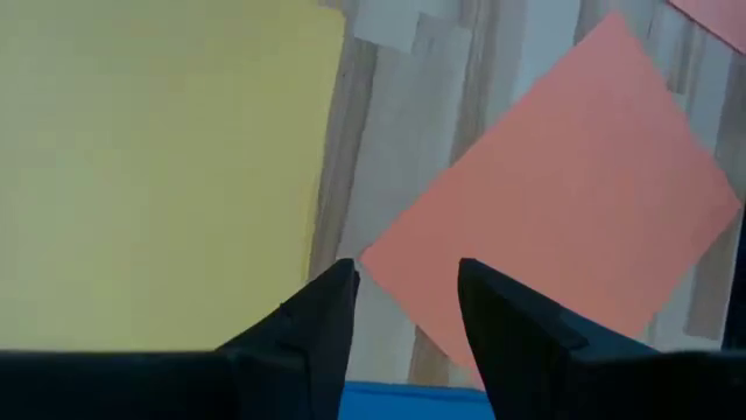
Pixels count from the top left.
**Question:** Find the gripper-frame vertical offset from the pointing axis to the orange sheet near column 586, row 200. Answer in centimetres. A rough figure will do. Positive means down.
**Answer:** 5

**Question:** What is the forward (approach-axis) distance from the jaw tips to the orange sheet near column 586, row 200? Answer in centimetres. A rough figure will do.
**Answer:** 22

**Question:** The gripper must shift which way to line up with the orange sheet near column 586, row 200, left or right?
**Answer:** right

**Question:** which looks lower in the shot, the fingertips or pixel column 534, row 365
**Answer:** pixel column 534, row 365

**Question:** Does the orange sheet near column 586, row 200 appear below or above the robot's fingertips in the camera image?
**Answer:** above

